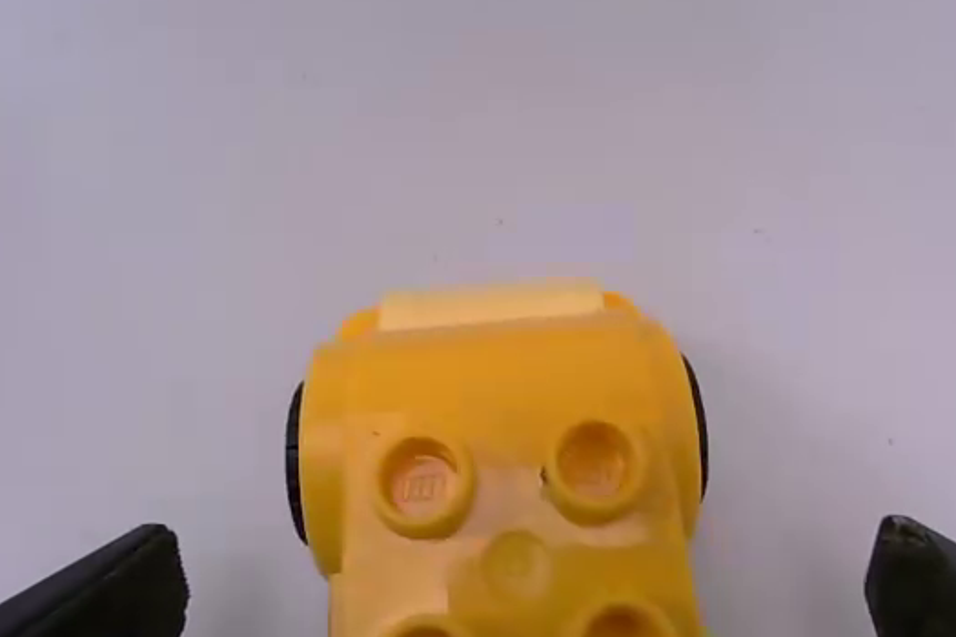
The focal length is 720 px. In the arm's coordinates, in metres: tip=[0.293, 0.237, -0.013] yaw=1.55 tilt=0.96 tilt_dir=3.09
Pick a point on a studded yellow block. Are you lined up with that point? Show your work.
Studded yellow block: pixel (499, 437)
Going straight down, the gripper lands at: (524, 561)
Gap right in the image ≈ -0.003 m
Gap up in the image ≈ 0.007 m
Image right, in the arm's axes = (cos(yaw), sin(yaw)) = (cos(1.55), sin(1.55)) = (0.021, 1.000)
Image up, in the arm's axes = (-sin(yaw), cos(yaw)) = (-1.000, 0.021)
Move = gap right × image right + gap up × image up = -0.003 × (0.021, 1.000) + 0.007 × (-1.000, 0.021) = (-0.007, -0.003) m
New position = tip + move = (0.293, 0.237) + (-0.007, -0.003) = (0.286, 0.234) m
Length of the move = √((-0.007)² + (-0.003)²) = 0.008 m
Lined up (within 0.02 m)? 0.008 < 0.02, so yes
